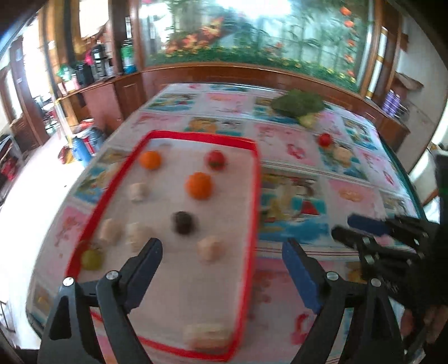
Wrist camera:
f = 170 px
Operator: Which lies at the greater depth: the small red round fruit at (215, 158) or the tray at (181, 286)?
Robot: the small red round fruit
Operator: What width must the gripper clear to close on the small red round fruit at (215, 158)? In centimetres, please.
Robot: 3.1 centimetres
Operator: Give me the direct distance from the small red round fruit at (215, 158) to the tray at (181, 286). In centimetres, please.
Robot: 17.2 centimetres
